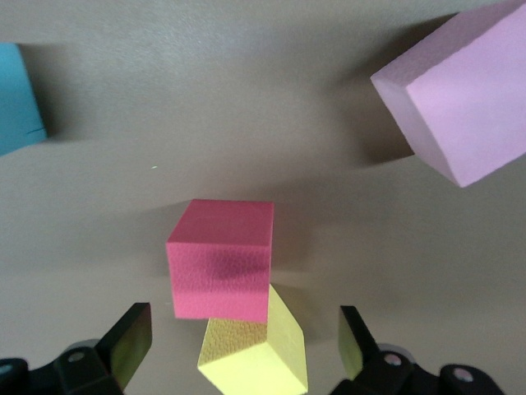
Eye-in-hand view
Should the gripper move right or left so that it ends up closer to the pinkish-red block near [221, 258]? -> left
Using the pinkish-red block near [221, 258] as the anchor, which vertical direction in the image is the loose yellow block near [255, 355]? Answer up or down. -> down
